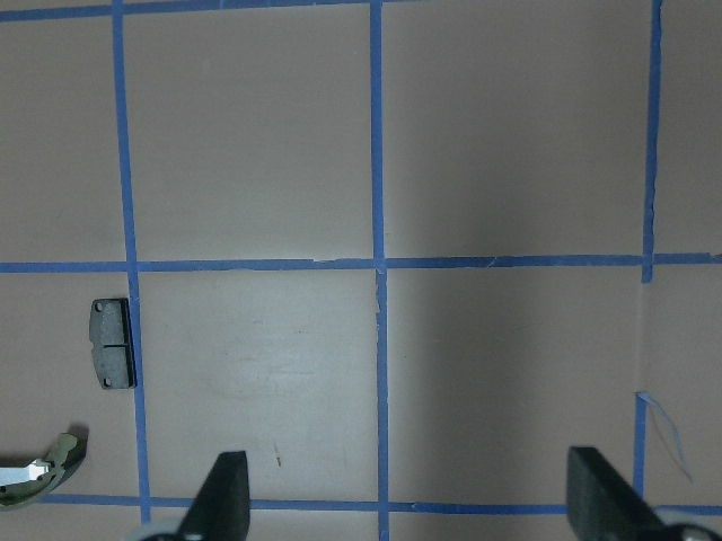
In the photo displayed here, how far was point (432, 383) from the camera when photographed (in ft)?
1.63

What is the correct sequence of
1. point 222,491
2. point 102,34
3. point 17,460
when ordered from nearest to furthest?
point 222,491
point 102,34
point 17,460

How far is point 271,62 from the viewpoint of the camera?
478 mm

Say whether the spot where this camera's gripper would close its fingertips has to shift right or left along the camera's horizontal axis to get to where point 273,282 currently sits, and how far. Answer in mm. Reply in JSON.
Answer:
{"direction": "left", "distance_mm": 99}

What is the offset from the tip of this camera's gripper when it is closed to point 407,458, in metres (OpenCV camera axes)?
(0.030, 0.122, 0.345)

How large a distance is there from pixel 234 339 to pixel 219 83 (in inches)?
9.48

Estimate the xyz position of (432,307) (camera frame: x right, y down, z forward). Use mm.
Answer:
(64, 32, 490)

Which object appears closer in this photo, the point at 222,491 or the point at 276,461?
the point at 222,491

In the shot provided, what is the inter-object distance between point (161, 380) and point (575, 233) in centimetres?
41.8

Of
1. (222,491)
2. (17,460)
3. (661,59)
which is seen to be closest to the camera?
(222,491)

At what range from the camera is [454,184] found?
0.48 m

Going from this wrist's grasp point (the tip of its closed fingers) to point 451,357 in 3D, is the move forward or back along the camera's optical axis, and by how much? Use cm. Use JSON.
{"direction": "forward", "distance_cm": 33.3}

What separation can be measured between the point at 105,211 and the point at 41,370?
0.17 metres

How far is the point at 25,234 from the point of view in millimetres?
510

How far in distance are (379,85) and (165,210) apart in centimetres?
23.3

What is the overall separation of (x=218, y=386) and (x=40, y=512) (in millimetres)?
237

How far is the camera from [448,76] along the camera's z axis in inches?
18.47

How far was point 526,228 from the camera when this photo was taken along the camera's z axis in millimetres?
477

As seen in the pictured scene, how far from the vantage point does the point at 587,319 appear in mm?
481

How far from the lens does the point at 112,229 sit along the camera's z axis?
0.50 metres

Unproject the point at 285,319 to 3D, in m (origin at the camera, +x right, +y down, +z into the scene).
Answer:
(-0.075, 0.045, 0.501)

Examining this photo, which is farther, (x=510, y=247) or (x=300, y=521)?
(x=300, y=521)

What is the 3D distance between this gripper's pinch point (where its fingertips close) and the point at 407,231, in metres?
0.34

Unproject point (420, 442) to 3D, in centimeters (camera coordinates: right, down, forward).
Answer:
(5.4, 16.3, 50.3)

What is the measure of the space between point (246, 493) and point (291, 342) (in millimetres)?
360

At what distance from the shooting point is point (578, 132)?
1.530ft

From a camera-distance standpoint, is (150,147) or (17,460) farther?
(17,460)
